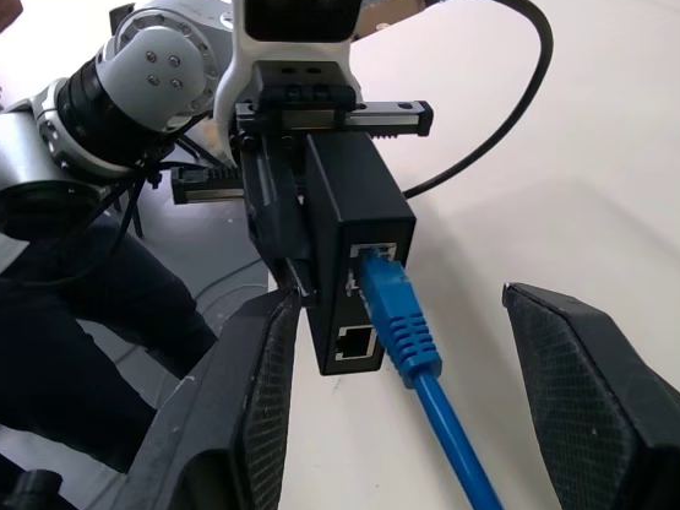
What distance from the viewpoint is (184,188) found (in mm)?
191

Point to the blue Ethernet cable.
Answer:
[440, 424]

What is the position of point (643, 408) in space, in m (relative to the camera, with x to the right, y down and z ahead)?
(0.039, 0.020, 0.060)

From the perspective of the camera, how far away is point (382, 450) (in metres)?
0.213

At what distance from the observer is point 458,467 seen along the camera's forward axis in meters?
0.082

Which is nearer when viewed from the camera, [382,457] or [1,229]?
[382,457]

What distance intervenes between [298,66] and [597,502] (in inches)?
6.13

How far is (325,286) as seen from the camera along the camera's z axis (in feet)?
0.431

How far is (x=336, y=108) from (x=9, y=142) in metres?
0.219

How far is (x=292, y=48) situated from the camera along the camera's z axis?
0.550ft

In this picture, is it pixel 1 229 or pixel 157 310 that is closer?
pixel 1 229

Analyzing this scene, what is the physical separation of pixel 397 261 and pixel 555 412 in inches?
2.11

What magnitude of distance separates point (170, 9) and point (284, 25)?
0.108m

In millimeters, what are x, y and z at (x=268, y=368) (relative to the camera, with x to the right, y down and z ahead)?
(-11, 17, 73)

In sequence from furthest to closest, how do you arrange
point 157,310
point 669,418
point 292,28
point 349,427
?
point 157,310, point 349,427, point 292,28, point 669,418

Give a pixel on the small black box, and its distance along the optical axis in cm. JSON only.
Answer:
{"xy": [359, 239], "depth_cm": 11.9}

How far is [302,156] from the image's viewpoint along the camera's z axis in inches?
6.40

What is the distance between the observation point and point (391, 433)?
21.7 centimetres

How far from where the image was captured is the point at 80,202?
11.83 inches
